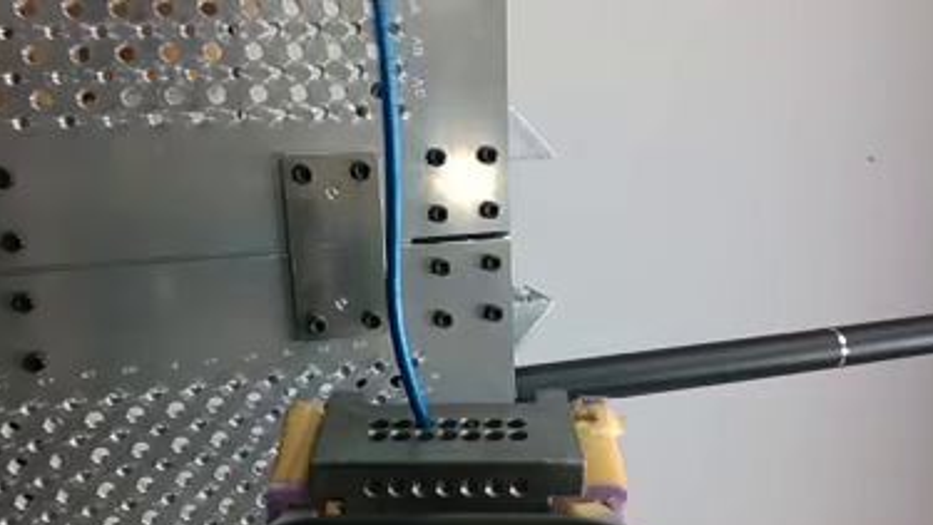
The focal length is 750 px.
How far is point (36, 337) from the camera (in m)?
0.378
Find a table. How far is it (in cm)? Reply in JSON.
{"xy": [98, 496], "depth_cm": 40.3}
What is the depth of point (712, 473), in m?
0.538
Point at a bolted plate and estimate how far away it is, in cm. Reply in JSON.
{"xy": [332, 245], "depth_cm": 40.2}
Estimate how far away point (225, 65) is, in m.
0.373
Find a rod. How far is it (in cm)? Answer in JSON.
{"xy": [732, 357], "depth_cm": 52.2}
